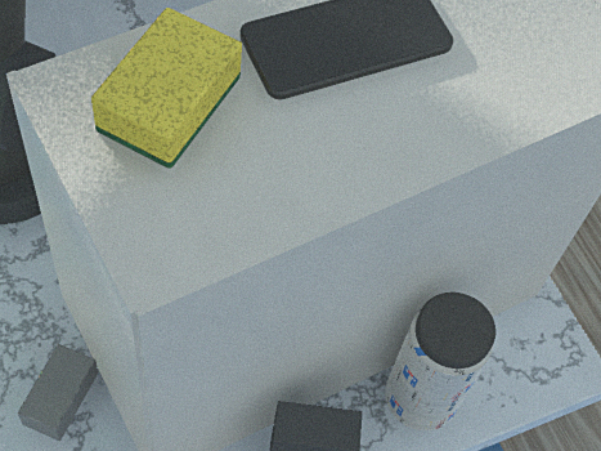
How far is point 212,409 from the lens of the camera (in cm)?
80.9

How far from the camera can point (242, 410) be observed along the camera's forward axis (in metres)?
0.849

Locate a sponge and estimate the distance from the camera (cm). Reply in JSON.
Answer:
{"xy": [167, 86], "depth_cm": 65.5}

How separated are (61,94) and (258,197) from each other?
6.04 inches

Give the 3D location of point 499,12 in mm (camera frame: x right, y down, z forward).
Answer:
(144, -154, 761)

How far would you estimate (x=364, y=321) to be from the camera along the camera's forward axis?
0.823 metres

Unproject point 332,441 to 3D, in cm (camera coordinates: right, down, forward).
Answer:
(2.6, 17.4, 82.4)

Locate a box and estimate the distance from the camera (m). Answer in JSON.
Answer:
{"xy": [314, 442], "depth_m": 0.823}

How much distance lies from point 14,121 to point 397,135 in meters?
0.368

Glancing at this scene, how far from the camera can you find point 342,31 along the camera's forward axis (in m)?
0.728

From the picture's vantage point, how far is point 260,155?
678 millimetres

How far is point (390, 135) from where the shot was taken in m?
0.695

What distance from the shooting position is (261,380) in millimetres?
813

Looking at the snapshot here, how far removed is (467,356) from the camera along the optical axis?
2.641ft
